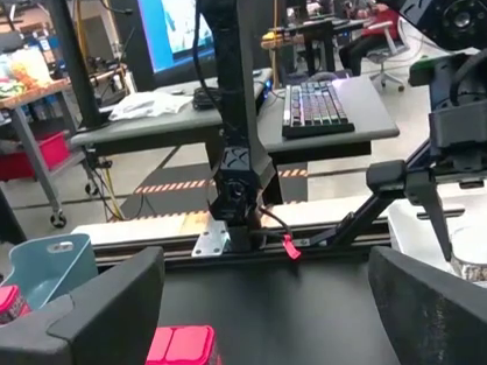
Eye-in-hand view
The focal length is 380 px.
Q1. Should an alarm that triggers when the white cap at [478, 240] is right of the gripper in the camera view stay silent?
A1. no

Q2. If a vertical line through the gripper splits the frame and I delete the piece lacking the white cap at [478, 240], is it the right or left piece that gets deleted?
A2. left

